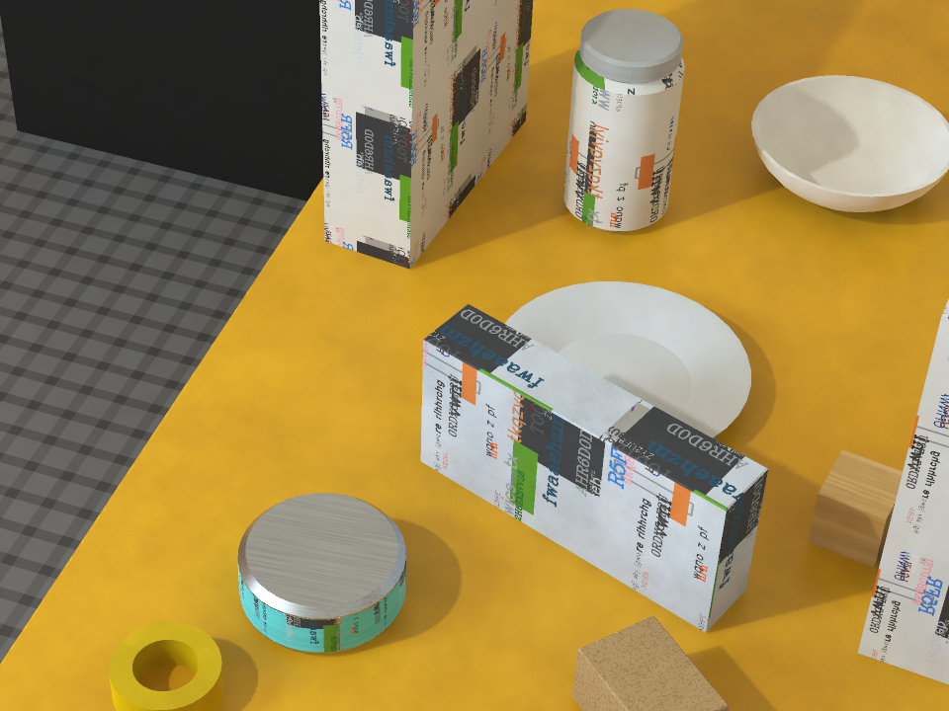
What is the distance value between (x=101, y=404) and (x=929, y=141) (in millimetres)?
1198

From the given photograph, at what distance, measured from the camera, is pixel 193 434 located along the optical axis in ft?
3.73

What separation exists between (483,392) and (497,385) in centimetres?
1.3

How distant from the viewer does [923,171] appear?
1316 millimetres

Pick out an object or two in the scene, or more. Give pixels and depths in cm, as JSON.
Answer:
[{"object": "box", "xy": [590, 465], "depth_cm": 103.0}, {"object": "bowl", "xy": [851, 142], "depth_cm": 135.2}]

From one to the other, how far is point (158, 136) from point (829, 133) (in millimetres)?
1366

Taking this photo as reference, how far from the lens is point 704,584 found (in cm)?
102.1

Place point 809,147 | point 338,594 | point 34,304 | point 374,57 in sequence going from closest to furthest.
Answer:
point 338,594
point 374,57
point 809,147
point 34,304

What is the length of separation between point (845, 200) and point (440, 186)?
25.1 cm

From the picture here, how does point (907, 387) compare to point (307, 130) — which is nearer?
point (907, 387)

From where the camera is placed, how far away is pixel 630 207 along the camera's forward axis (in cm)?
126.0

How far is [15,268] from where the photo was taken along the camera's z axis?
8.000ft

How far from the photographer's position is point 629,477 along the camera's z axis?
3.329 ft

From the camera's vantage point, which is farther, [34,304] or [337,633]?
[34,304]

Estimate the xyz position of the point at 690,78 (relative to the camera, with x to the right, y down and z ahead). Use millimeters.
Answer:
(149, -191, 1408)

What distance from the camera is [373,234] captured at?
4.074ft

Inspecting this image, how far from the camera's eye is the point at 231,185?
8.433ft

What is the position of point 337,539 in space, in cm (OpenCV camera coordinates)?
(-6.9, 9.3, 103.5)
